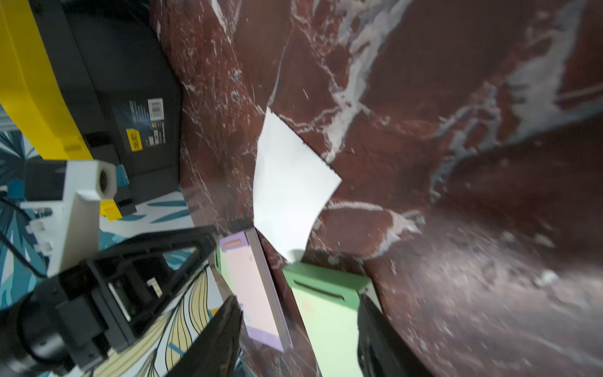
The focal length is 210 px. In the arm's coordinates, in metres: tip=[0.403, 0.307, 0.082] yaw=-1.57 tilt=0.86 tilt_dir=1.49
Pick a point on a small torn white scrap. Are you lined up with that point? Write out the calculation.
Small torn white scrap: pixel (296, 182)
Spot straight below the gripper: (379, 240)
Gap right in the picture ≈ -0.077 m
Gap up in the picture ≈ 0.015 m
Picture right, in the arm's axes = (cos(yaw), sin(yaw)) = (cos(-1.57), sin(-1.57)) = (0.001, -1.000)
Picture up, in the arm's axes = (-sin(yaw), cos(yaw)) = (1.000, 0.001)
Move = gap right * picture right + gap up * picture up = -0.077 * (0.001, -1.000) + 0.015 * (1.000, 0.001) = (0.015, 0.077) m
Target = tip + move = (0.403, 0.307) + (0.015, 0.077) = (0.418, 0.384) m
Length of the move = sqrt(0.015^2 + 0.077^2) = 0.078 m
Lined up (within 0.02 m)? 0.078 >= 0.02, so no
